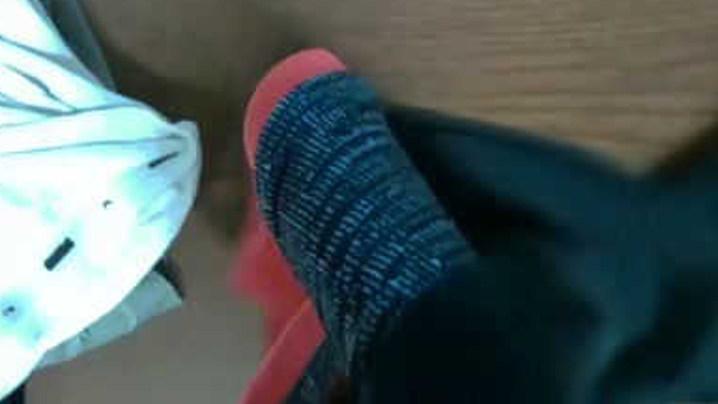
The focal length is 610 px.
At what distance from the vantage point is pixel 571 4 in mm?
402

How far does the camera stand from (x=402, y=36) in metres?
0.382

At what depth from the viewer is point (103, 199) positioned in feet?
0.825

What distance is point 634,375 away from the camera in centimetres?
33.8

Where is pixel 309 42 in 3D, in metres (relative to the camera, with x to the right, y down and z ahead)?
(-0.030, -0.099, 0.375)

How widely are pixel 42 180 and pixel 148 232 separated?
0.046 m

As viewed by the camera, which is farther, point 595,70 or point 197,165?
point 595,70

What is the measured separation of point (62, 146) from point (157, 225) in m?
0.049

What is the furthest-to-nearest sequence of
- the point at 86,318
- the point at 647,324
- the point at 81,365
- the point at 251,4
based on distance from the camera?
the point at 251,4, the point at 647,324, the point at 81,365, the point at 86,318

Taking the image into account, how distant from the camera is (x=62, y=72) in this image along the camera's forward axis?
266mm

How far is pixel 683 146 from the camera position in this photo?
38.6cm

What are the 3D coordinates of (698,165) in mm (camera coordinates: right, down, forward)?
(220, -24, 382)

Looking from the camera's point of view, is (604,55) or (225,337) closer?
(225,337)

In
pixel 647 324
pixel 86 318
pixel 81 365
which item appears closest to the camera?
pixel 86 318

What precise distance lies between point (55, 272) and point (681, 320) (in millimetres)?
328

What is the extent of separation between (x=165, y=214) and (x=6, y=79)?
0.283 ft

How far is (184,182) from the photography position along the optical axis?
265 millimetres

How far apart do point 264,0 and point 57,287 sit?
0.711 ft

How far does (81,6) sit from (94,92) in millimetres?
130

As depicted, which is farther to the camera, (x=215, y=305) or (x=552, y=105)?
(x=552, y=105)

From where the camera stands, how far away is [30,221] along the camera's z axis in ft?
0.789

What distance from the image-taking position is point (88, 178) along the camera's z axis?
249 mm

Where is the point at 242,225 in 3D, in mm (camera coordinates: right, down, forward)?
(-65, 13, 342)
